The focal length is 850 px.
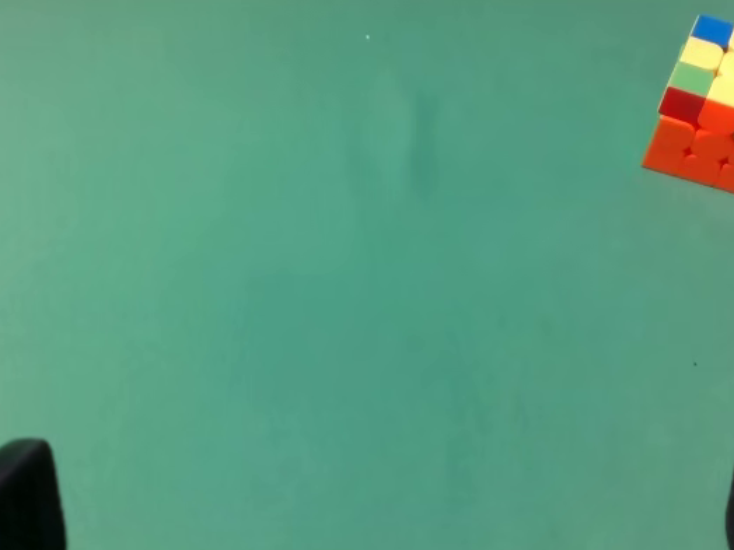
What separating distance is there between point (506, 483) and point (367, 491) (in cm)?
5.9

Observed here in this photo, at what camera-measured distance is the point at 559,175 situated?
428 mm

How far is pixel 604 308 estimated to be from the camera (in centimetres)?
39.7

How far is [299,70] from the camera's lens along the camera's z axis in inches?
18.27

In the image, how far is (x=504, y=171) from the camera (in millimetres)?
431

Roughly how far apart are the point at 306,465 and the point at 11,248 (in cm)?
18.5

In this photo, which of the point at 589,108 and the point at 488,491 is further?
the point at 589,108

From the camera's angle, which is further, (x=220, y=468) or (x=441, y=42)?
(x=441, y=42)

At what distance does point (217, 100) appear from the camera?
1.500 feet

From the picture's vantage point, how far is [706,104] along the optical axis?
1.247ft

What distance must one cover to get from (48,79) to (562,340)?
30.6 cm

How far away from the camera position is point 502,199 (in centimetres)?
42.4

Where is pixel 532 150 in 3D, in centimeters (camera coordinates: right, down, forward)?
(8.5, -6.4, 43.5)

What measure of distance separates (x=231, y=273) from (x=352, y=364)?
7.6 centimetres

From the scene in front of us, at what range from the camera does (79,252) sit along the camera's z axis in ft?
1.378

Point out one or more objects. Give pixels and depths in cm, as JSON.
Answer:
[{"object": "puzzle cube", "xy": [724, 108], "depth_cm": 37.8}]

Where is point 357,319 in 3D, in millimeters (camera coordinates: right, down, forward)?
(-4, 21, 399)
